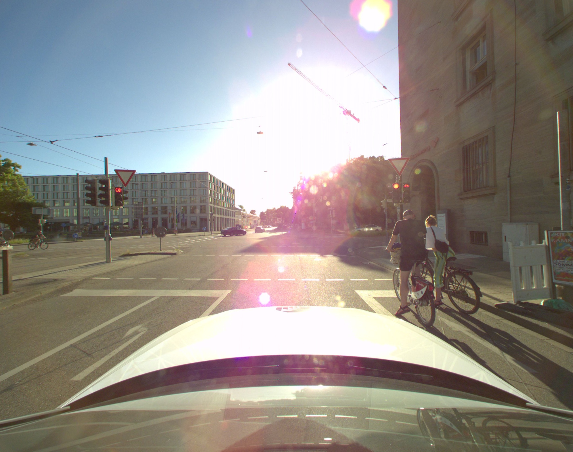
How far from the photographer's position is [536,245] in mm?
3704

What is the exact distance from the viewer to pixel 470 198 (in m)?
8.98

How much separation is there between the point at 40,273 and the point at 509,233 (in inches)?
622

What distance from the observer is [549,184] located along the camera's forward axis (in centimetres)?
620

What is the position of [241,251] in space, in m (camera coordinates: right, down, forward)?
(-3.01, 1.62, 13.12)

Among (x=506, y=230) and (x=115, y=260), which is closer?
(x=506, y=230)

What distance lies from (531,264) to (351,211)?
40.7 meters

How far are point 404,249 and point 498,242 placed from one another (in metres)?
6.97

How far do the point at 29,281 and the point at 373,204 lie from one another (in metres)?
44.4

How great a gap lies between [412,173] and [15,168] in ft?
224

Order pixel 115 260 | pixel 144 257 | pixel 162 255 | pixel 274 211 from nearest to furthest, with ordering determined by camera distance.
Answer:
pixel 115 260, pixel 144 257, pixel 162 255, pixel 274 211

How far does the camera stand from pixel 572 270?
3425 millimetres

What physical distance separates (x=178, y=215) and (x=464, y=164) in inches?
3229

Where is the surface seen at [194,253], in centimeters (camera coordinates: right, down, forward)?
(-549, 163, 1226)

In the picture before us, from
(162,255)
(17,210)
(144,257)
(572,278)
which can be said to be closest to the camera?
(572,278)

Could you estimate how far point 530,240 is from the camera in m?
3.70

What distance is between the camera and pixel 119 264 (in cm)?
869

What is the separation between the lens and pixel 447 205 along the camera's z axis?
10.3 meters

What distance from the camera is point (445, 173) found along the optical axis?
1037 centimetres

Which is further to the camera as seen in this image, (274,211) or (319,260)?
(274,211)

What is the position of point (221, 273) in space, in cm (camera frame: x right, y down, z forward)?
(-231, 160, 718)

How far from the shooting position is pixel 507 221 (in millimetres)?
7436

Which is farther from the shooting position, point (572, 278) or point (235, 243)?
point (235, 243)
